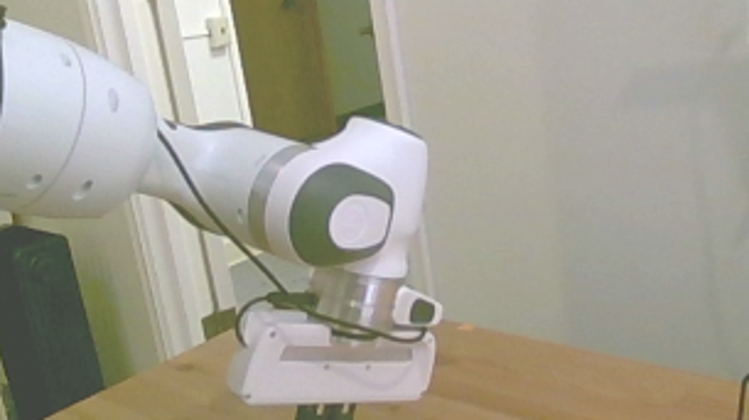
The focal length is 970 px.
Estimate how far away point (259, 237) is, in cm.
76.7
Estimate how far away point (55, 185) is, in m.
0.56
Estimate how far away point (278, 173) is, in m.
0.76
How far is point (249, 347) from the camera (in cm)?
80.8
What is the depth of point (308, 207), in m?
0.74
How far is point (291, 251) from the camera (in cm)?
75.2
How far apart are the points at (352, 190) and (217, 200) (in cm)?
11.7
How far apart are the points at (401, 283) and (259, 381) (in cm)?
14.6
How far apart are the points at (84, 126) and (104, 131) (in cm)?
1.4
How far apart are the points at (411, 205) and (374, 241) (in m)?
0.06
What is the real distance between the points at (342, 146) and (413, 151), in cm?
6.9
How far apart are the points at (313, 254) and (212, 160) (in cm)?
12.2
